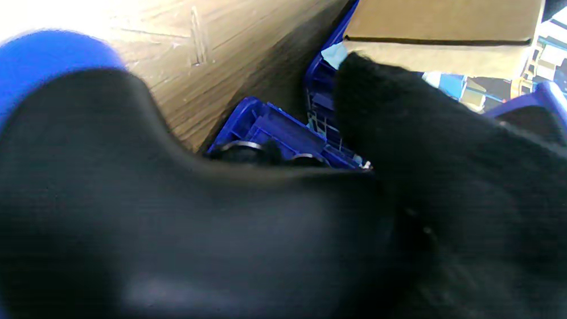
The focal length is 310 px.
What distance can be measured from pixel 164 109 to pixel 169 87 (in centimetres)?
1.8

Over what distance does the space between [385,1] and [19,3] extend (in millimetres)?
219

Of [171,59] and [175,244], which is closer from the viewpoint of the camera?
[175,244]

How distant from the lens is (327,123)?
1.534 ft

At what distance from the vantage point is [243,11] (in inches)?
9.90

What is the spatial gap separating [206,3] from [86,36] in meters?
0.089

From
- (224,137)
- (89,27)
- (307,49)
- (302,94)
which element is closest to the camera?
(89,27)

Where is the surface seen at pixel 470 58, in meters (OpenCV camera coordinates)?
(0.111, -0.061, 0.186)

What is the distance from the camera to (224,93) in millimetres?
296

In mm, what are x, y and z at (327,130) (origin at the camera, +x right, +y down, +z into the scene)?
(68, -47, 487)

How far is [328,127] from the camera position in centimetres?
48.0

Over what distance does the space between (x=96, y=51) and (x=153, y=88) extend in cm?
5.4

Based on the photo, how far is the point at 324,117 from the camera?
0.460 metres

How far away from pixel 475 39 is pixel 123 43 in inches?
7.96

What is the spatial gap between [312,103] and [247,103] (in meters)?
0.170

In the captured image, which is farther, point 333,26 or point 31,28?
point 333,26

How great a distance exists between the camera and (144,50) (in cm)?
18.6

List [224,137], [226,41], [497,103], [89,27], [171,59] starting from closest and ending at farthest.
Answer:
[89,27], [171,59], [226,41], [224,137], [497,103]

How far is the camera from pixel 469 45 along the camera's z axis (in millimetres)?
181

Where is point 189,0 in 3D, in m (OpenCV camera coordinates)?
(-0.061, -0.103, 0.194)

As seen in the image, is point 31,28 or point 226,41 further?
point 226,41

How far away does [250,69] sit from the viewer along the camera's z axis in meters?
0.316

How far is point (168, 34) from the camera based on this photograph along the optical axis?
0.642ft
